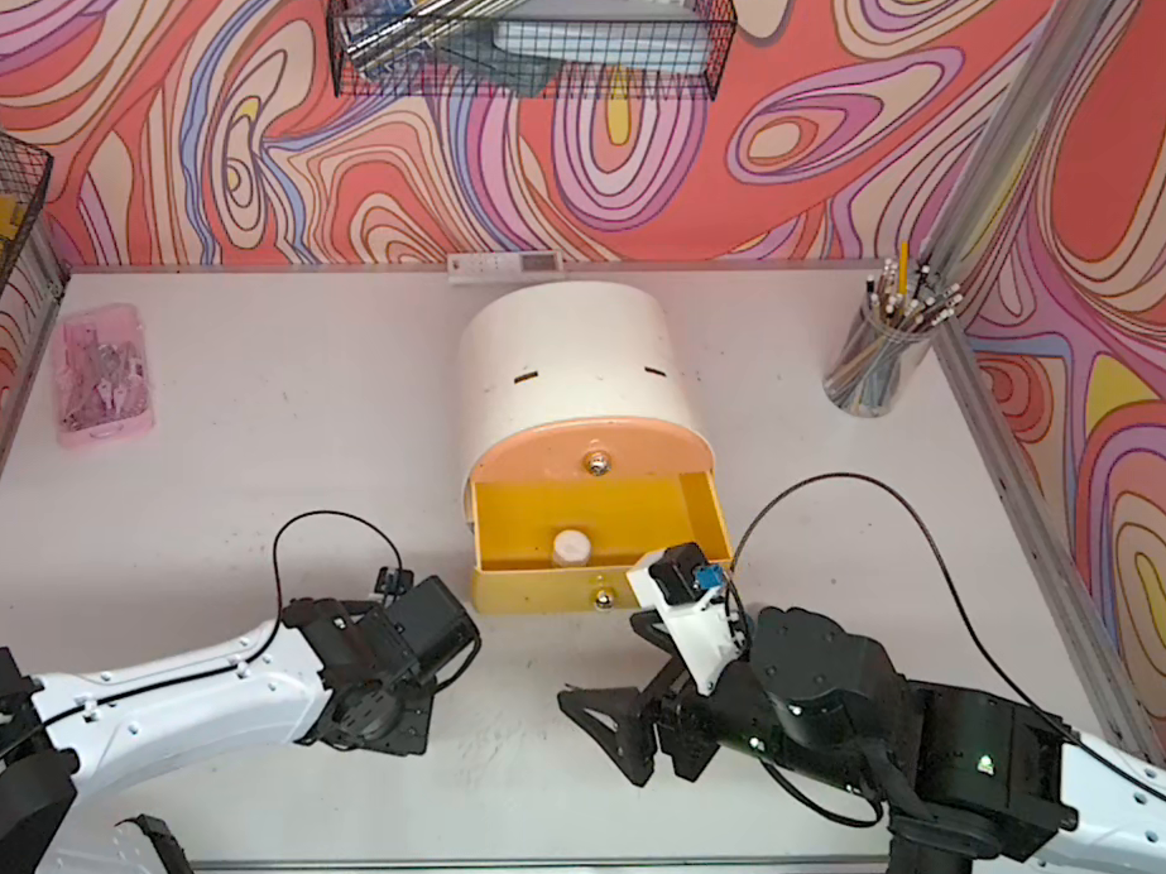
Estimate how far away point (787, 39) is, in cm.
102.9
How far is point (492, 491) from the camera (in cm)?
91.3
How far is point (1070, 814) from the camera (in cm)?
48.6
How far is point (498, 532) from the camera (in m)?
0.893
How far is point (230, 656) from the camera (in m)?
0.550
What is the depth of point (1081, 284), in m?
0.986
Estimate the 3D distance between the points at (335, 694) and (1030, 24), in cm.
100.2
